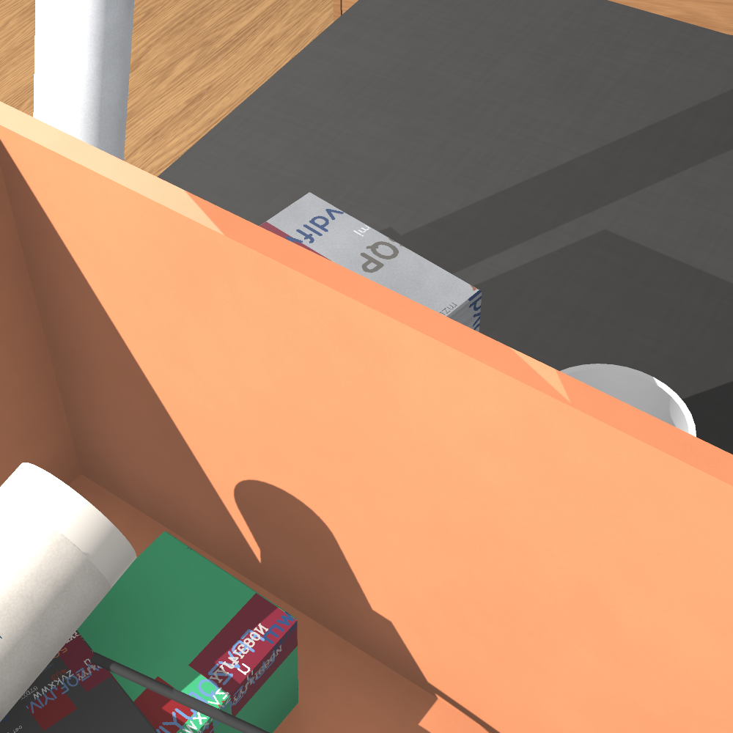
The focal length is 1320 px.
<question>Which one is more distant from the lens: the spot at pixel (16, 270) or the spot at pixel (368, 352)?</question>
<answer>The spot at pixel (16, 270), by depth.</answer>
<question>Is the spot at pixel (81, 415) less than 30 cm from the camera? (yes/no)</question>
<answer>no</answer>
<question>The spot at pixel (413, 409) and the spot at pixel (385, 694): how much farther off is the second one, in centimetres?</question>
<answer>About 12.3 cm further away.</answer>
